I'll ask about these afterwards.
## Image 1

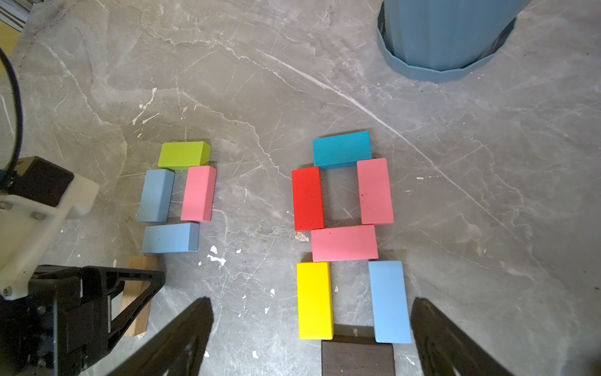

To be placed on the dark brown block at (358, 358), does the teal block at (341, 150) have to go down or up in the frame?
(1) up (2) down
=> 2
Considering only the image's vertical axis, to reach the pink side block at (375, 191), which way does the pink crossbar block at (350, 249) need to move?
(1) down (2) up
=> 2
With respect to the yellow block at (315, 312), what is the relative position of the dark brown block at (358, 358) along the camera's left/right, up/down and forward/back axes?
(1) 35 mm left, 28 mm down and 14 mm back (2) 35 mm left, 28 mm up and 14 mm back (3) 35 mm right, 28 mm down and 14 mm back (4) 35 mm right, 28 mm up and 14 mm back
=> 3
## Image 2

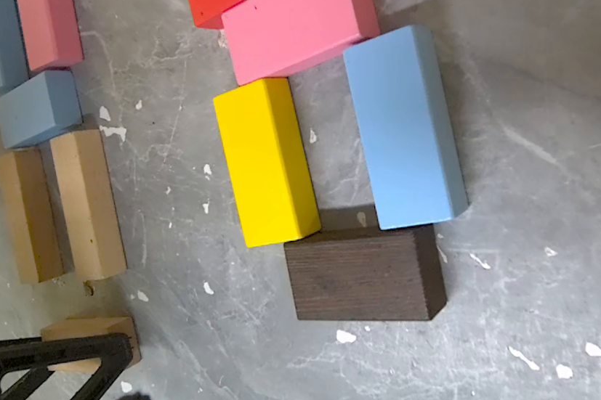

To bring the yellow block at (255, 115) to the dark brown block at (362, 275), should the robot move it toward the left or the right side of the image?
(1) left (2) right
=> 2
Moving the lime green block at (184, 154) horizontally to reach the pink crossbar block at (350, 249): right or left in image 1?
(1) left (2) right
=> 2
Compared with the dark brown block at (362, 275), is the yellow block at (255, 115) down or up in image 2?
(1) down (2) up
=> 2
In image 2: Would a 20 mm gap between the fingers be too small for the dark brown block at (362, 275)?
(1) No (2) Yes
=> 2
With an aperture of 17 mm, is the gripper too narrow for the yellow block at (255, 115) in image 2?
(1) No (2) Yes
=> 2
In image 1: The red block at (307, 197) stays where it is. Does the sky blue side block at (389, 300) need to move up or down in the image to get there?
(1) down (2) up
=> 2
